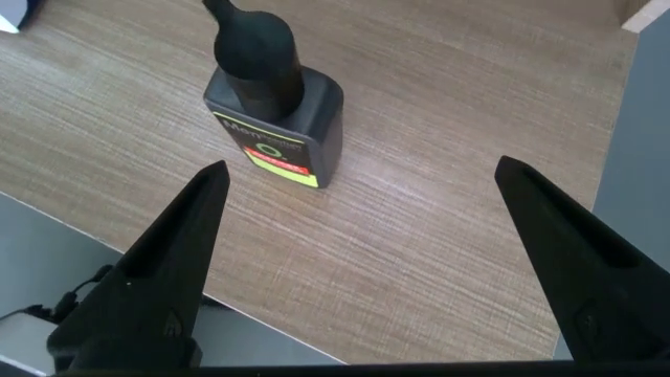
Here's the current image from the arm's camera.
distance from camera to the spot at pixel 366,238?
Estimated at 249 millimetres.

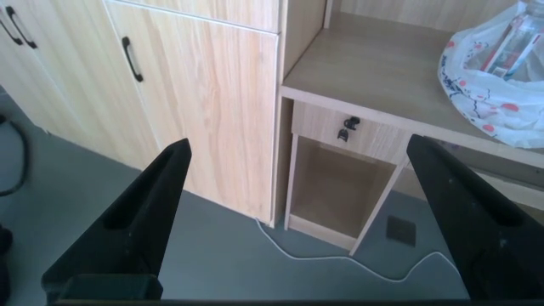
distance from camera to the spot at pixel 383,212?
Estimated at 1130 millimetres.

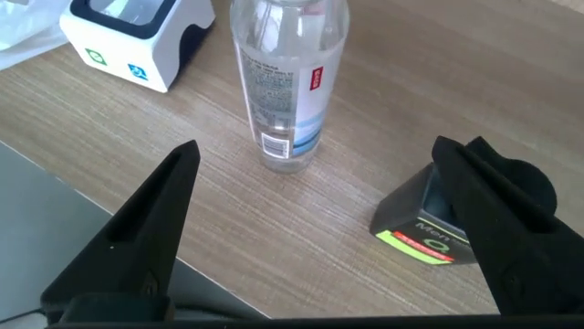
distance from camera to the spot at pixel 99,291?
Estimated at 61 millimetres.

